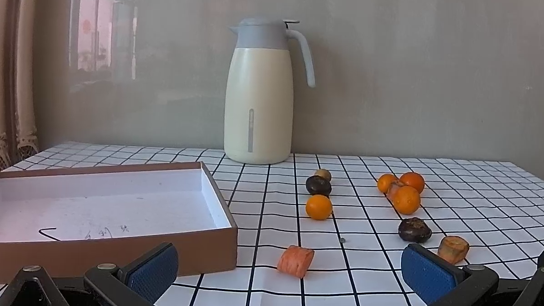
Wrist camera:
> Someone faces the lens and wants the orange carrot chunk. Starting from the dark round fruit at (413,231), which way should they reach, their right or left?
right
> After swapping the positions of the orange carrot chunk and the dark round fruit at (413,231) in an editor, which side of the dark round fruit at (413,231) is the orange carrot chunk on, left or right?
right
